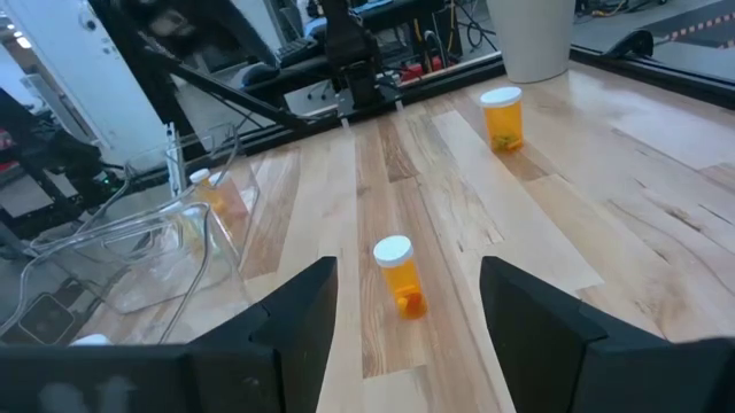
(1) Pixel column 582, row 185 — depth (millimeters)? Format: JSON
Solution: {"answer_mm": 396}
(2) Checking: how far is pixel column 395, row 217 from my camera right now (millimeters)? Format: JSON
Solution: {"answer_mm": 457}
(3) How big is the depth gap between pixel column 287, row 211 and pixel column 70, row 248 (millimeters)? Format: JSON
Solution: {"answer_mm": 165}
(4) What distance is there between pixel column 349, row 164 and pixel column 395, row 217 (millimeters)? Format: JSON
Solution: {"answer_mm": 222}
